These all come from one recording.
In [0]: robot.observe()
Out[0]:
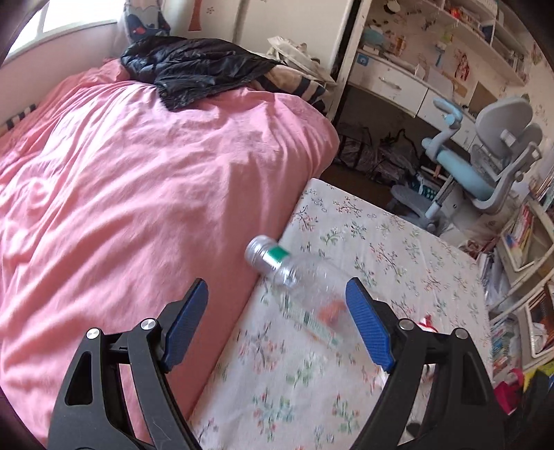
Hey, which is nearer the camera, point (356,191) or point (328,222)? Point (328,222) is nearer.
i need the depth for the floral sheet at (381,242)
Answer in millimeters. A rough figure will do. Estimated at 329 mm.
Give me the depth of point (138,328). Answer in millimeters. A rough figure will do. I'd say 66 mm.
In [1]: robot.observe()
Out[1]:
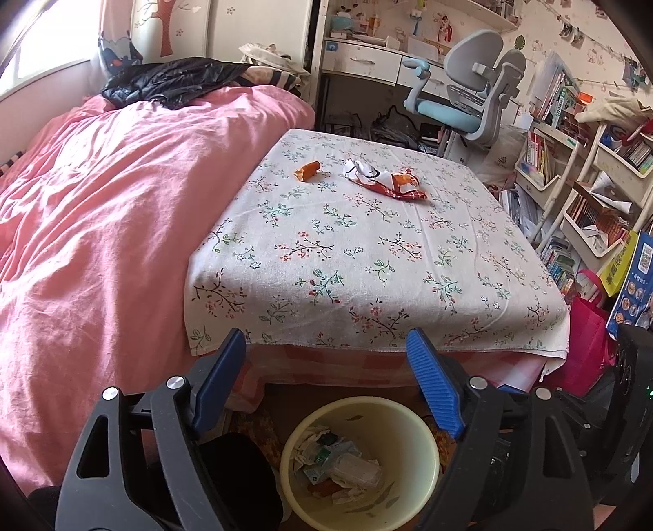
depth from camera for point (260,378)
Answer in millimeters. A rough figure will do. Roughly 400 mm from the viewpoint.
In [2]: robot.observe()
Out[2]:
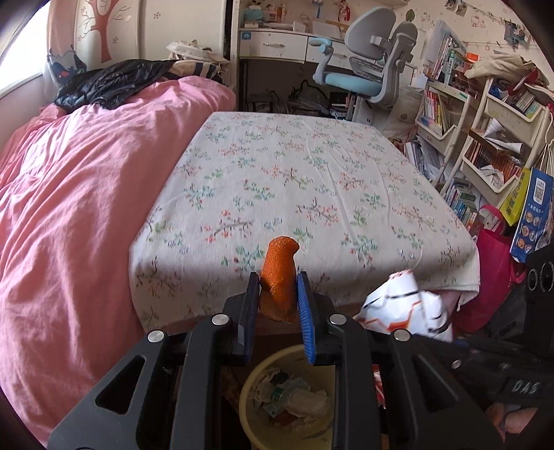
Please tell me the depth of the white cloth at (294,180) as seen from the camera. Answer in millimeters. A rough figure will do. About 314 mm.
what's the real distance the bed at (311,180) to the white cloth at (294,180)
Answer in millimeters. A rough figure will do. My estimate is 27 mm.
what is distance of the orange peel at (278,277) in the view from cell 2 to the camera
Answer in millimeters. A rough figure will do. The depth is 114 mm.
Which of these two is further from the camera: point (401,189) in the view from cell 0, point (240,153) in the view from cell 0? Farther: point (401,189) in the view from cell 0
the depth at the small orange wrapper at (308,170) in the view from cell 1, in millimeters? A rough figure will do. I'd say 370 mm.
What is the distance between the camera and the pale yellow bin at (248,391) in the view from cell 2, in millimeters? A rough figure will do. I'd estimate 240 mm.
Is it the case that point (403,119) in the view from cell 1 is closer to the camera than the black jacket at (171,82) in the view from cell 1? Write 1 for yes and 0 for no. 0
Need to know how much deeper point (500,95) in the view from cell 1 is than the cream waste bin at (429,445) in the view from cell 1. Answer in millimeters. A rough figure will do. Point (500,95) in the view from cell 1 is farther by 323 mm.
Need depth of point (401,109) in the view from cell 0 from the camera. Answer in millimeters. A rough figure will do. Somewhere near 854 mm.
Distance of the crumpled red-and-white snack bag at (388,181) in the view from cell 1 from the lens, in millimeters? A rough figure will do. Approximately 358 mm.
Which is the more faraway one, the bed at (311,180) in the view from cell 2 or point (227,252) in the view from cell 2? The bed at (311,180) in the view from cell 2 is further away.
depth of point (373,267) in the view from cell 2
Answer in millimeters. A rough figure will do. It's 214 mm away.
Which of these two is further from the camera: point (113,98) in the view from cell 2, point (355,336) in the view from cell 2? Farther: point (113,98) in the view from cell 2
